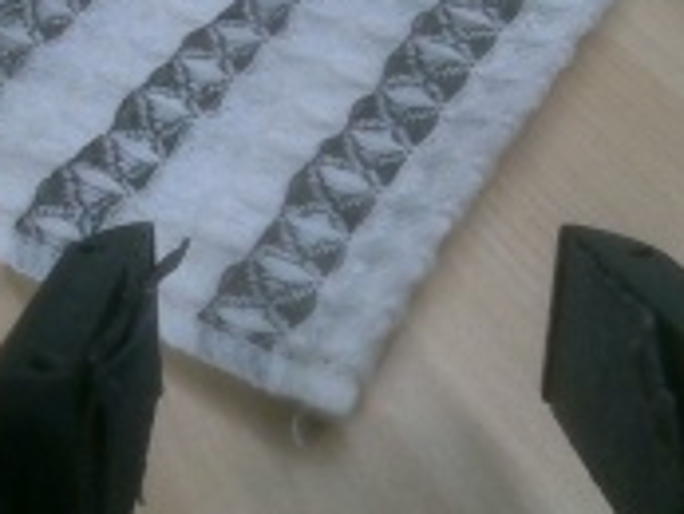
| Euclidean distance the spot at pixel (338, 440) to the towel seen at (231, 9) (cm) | 8 |
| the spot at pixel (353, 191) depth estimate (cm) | 14 |
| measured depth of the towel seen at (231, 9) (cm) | 16 |
